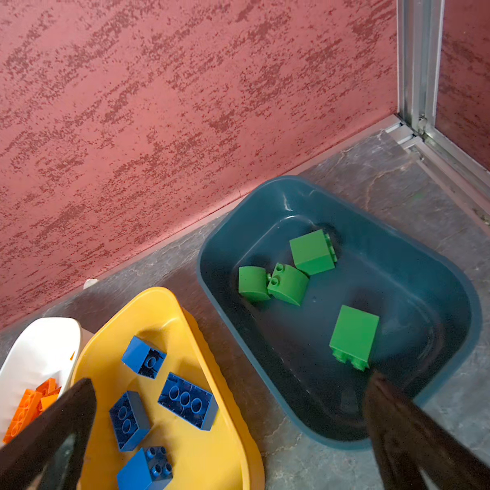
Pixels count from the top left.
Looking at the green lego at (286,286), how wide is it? approx. 42 millimeters
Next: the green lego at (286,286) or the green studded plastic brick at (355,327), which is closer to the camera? the green studded plastic brick
